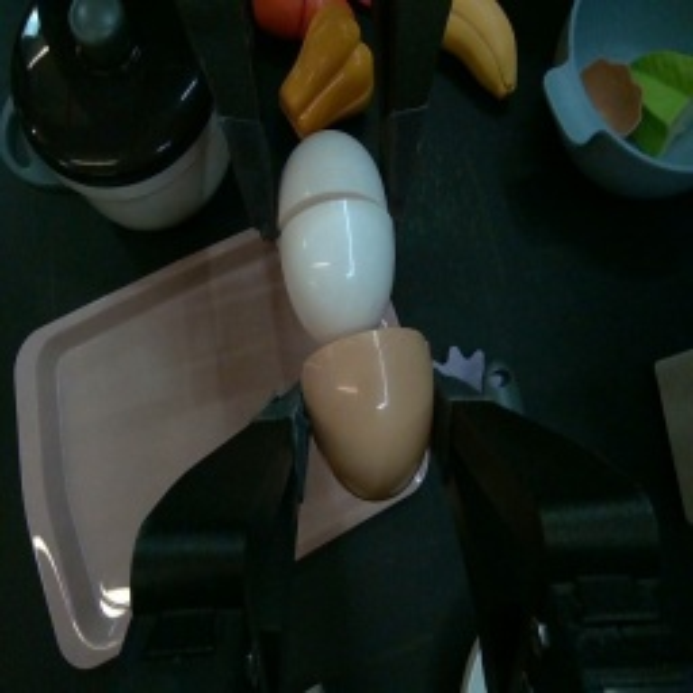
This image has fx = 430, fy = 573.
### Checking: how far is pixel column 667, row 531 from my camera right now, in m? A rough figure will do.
About 0.25 meters

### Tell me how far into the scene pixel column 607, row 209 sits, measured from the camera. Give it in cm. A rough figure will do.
About 31 centimeters

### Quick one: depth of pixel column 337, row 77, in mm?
About 285 millimeters

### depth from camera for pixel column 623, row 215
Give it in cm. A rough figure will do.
About 30 centimeters

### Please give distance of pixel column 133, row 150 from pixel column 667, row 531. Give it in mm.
About 342 millimeters

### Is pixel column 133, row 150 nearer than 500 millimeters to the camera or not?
Yep

